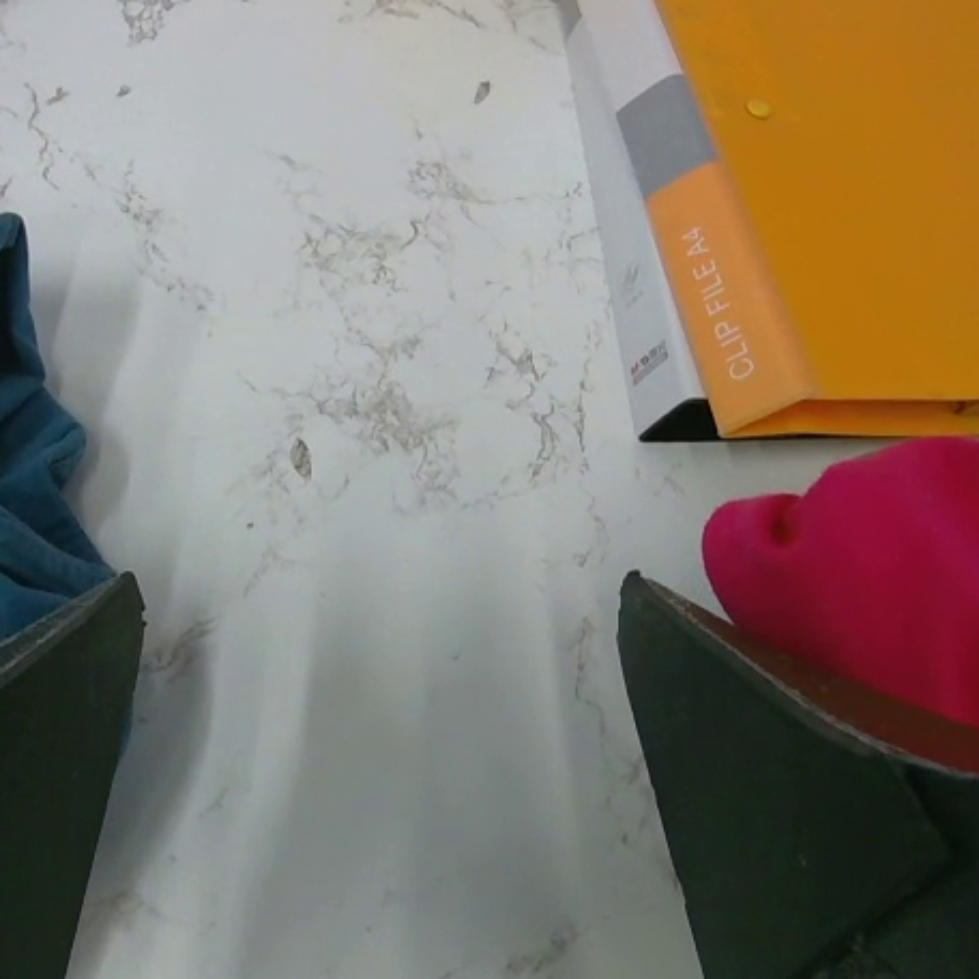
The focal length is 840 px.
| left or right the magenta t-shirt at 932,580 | right |
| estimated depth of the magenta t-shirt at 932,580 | 4 inches |
